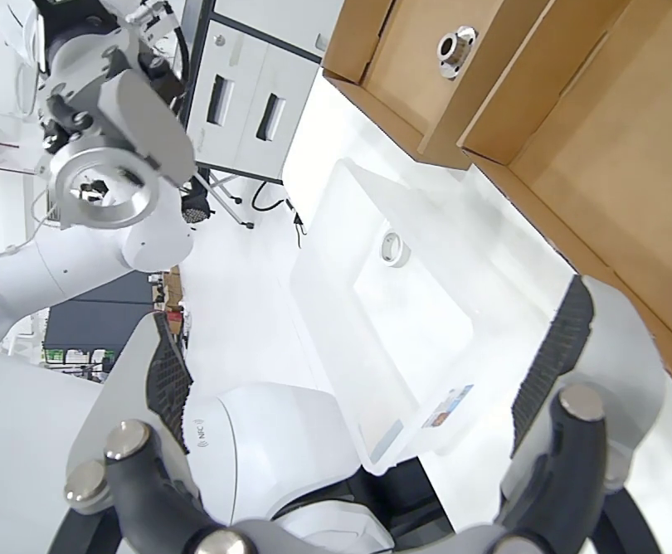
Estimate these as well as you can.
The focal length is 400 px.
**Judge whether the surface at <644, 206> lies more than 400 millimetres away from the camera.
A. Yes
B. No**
B

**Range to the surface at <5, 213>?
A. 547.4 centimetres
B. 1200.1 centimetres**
A

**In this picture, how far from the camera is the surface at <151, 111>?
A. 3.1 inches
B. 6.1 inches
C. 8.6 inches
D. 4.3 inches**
C

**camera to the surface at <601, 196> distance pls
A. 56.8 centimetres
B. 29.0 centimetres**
B

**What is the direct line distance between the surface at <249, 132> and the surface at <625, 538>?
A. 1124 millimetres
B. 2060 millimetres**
A

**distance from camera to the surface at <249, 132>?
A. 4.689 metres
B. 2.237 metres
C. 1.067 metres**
C

